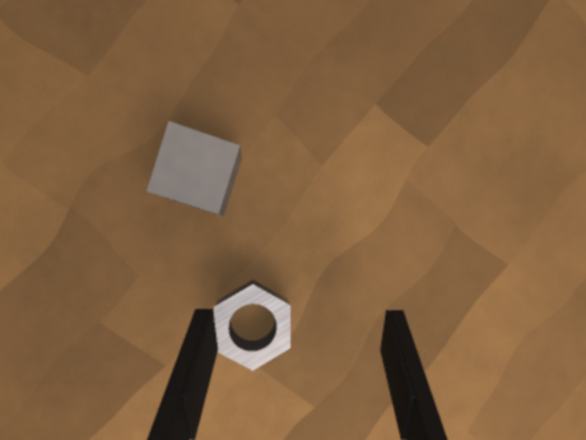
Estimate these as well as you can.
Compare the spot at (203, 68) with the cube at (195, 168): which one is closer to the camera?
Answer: cube at (195, 168)
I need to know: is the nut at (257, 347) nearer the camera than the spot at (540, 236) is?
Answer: yes
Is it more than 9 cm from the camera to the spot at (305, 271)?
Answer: yes
